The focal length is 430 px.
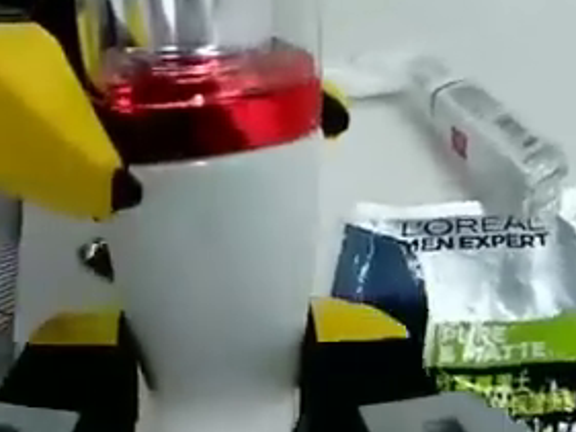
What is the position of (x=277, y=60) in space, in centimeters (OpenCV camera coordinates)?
(-0.1, -2.2, 5.9)

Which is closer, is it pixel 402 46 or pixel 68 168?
pixel 68 168

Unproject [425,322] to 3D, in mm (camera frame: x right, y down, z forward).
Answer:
(51, 41, 153)

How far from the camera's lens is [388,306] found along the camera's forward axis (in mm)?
164

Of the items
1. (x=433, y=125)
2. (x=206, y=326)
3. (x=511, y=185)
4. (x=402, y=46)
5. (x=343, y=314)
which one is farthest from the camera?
(x=402, y=46)

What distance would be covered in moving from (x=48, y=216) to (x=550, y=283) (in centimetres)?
30.1

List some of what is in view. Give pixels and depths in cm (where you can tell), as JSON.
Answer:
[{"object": "small clear-and-white tube", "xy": [482, 134]}, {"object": "white bottle", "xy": [218, 297], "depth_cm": 7.4}]

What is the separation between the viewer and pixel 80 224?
26.0 centimetres

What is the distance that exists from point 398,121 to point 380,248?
0.306 feet

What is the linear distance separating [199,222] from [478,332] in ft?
0.39

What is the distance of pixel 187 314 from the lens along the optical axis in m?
0.08

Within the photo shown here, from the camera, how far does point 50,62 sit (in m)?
0.06

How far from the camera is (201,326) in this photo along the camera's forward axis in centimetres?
7.8

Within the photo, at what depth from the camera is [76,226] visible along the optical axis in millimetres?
259

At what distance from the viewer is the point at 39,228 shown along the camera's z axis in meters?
0.27

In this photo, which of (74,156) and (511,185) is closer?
(74,156)

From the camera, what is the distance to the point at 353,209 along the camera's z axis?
0.21 m
